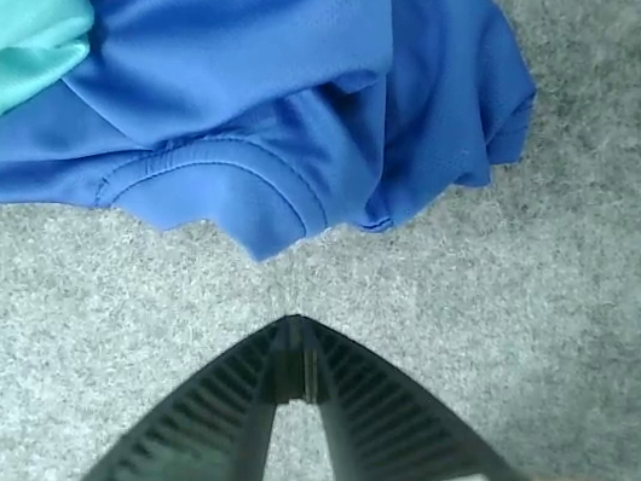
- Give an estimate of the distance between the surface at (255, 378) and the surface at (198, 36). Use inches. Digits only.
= 4.0
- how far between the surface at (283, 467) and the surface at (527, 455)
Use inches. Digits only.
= 3.7
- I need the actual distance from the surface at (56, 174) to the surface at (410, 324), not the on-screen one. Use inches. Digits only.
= 5.3
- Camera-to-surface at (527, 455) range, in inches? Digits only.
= 8.0
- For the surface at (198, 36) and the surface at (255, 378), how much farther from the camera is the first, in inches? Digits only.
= 2.0
